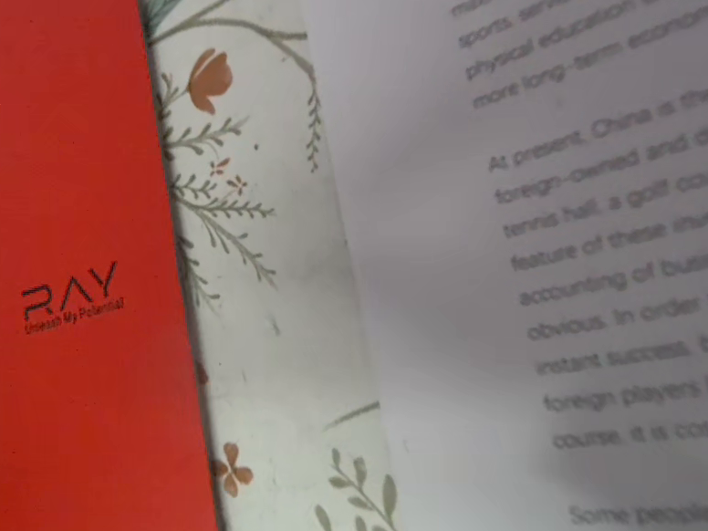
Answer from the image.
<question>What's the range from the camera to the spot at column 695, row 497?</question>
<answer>11.1 cm or so.</answer>
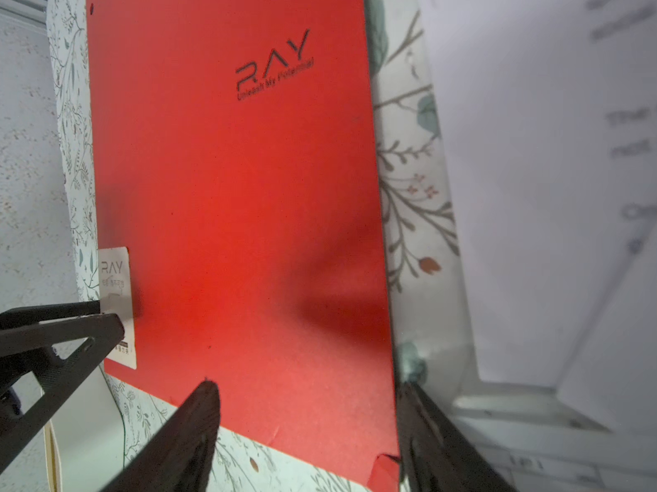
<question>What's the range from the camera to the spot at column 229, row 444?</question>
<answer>17.5 cm or so.</answer>
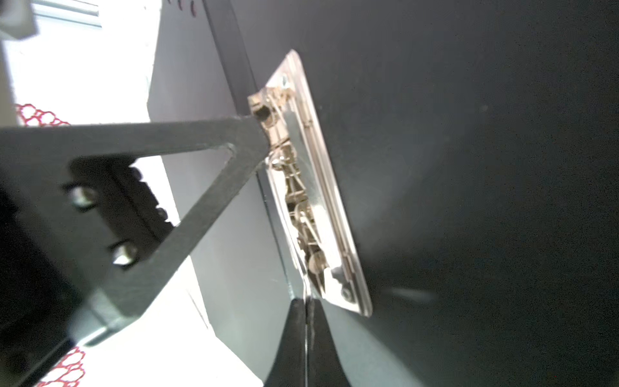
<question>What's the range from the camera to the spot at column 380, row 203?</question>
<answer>7.0 cm or so.</answer>
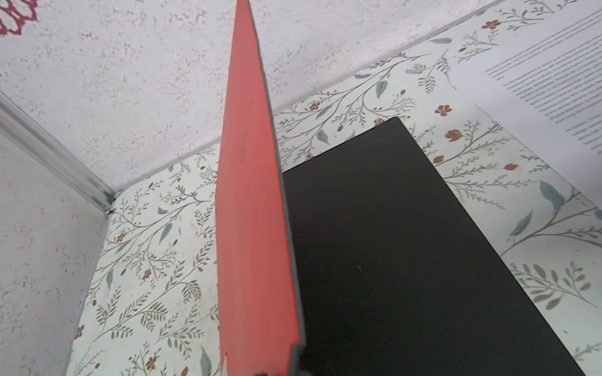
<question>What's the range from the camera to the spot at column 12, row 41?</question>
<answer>42.8 cm or so.</answer>
